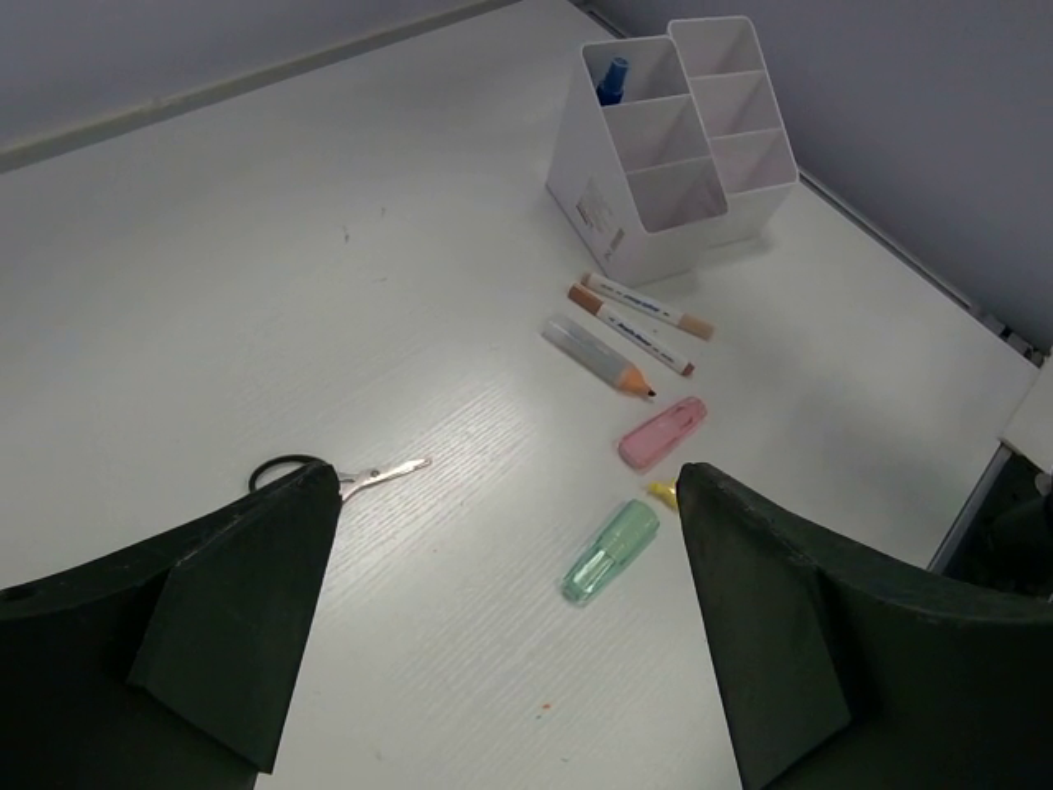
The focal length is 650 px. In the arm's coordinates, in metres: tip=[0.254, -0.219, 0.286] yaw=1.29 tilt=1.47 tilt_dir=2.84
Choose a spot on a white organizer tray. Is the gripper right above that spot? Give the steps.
White organizer tray: pixel (667, 173)
Going straight down, the gripper lands at: (429, 683)
Offset right in the picture ≈ 0.159 m
Offset up in the picture ≈ 0.378 m
Picture right, in the arm's axes = (cos(yaw), sin(yaw)) = (cos(1.29), sin(1.29)) = (0.277, 0.961)
Picture up, in the arm's axes = (-sin(yaw), cos(yaw)) = (-0.961, 0.277)
Move = offset right * picture right + offset up * picture up = 0.159 * (0.277, 0.961) + 0.378 * (-0.961, 0.277) = (-0.319, 0.258) m
Target = tip + move = (0.254, -0.219) + (-0.319, 0.258) = (-0.065, 0.039) m
Distance to move = sqrt((-0.319)^2 + 0.258^2) = 0.410 m
Lined up (within 0.02 m)? 0.410 >= 0.02, so no
